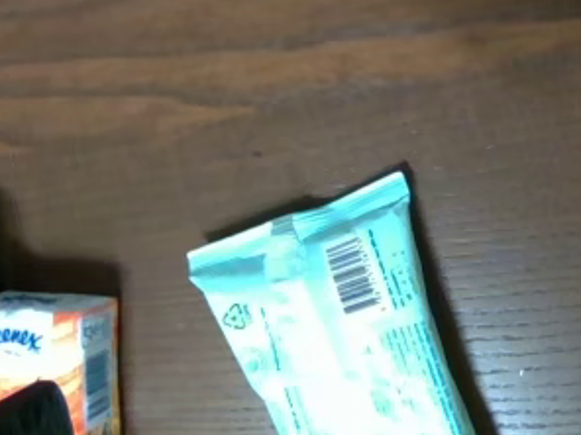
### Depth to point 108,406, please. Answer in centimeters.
Point 108,406 lies at roughly 26.7 centimeters from the camera.

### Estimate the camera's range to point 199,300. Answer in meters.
The distance between the lens and point 199,300 is 0.256 meters.

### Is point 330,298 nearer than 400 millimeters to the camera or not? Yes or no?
yes

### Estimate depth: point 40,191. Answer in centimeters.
The distance between the lens and point 40,191 is 27.8 centimeters.

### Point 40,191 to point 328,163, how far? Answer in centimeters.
Point 40,191 and point 328,163 are 12.5 centimeters apart.

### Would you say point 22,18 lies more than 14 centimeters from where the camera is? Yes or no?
yes

